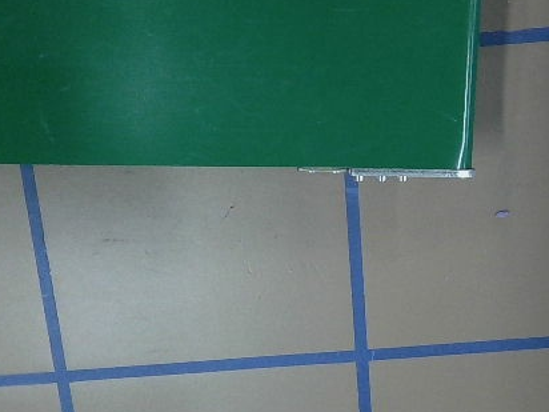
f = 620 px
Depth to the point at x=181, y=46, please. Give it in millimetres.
392 millimetres

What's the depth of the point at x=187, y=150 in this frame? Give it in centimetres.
40.3 centimetres

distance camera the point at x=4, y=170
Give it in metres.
0.487 metres

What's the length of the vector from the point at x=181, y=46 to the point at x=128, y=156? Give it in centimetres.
7.9 centimetres

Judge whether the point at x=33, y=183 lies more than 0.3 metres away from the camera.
yep

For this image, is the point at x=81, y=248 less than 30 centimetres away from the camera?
nope

